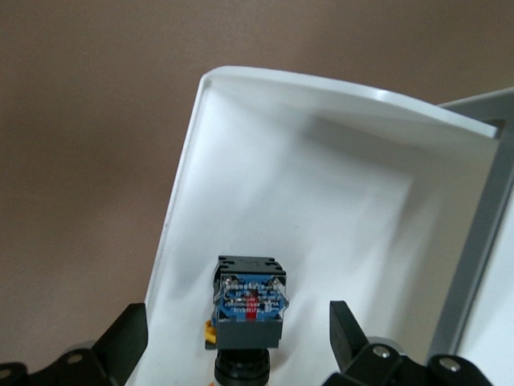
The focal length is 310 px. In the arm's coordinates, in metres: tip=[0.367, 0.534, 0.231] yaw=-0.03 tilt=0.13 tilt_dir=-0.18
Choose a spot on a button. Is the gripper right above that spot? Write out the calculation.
Button: pixel (250, 309)
Spot straight below the gripper: (238, 307)
Error right in the picture ≈ 0.006 m
Error up in the picture ≈ 0.002 m
Picture right, in the arm's axes = (cos(yaw), sin(yaw)) = (cos(-0.03), sin(-0.03)) = (1.000, -0.030)
Picture up, in the arm's axes = (-sin(yaw), cos(yaw)) = (0.030, 1.000)
Move = error right × picture right + error up × picture up = 0.006 × (1.000, -0.030) + 0.002 × (0.030, 1.000) = (0.006, 0.002) m
Goal = tip + move = (0.367, 0.534) + (0.006, 0.002) = (0.373, 0.536) m
Length of the move = √(0.006² + 0.002²) = 0.006 m
Lined up (within 0.02 m)? 0.006 < 0.02, so yes
